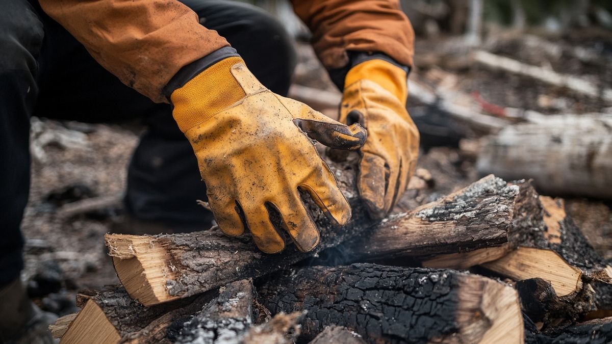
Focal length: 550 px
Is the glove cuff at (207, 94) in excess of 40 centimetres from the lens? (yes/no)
yes
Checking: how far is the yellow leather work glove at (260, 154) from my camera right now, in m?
roughly 0.600 metres
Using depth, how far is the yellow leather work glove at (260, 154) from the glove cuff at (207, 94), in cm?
roughly 9.4 centimetres
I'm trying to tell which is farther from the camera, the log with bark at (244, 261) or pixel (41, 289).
pixel (41, 289)
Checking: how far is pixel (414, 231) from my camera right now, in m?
roughly 0.680 metres
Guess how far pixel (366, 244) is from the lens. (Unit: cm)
roughly 70.1 centimetres
